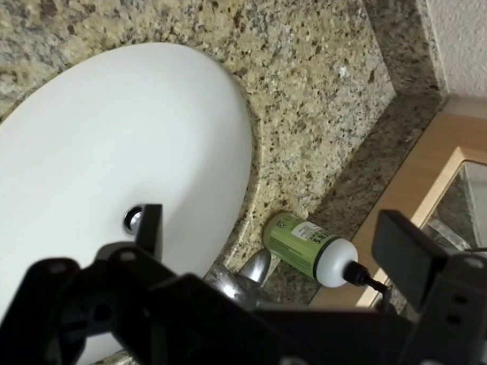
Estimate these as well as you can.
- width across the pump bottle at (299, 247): 6.8 centimeters
